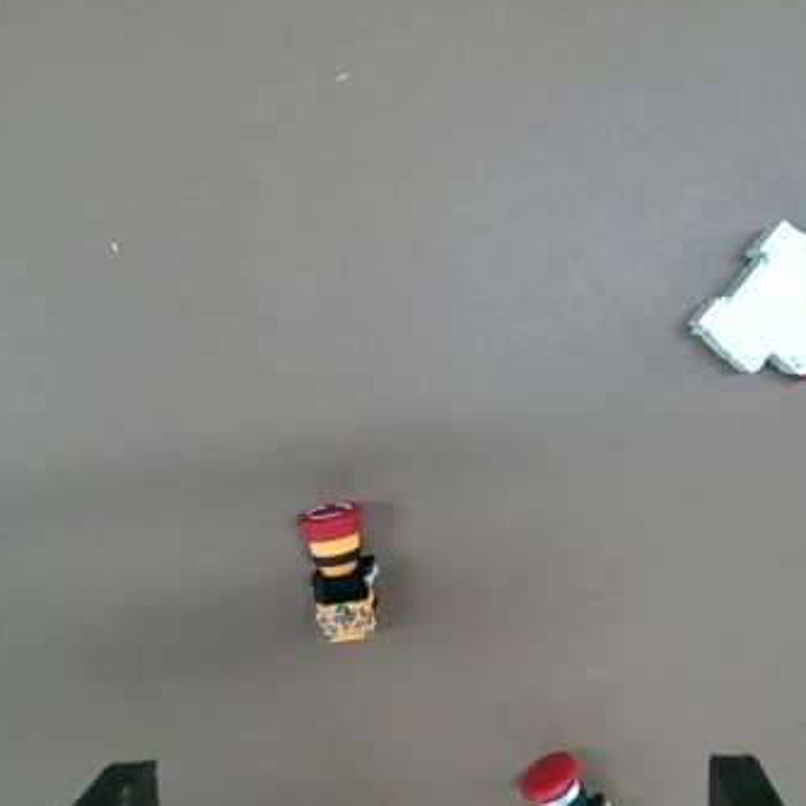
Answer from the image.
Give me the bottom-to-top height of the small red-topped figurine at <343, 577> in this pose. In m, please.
0.032 m

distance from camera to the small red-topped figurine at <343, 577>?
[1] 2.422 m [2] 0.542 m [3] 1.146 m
2

